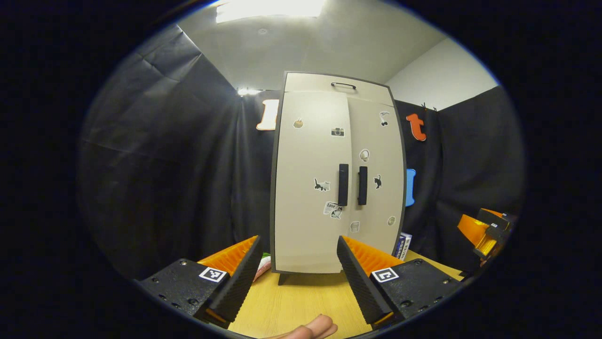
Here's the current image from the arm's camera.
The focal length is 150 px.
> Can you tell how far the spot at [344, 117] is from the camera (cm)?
about 52.2 cm
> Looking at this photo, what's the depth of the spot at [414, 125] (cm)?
about 95.3 cm
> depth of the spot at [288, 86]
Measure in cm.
about 53.7 cm
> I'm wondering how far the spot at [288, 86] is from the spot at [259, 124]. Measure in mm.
about 550 mm
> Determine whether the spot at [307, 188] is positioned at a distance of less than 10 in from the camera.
no
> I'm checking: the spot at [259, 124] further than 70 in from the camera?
no
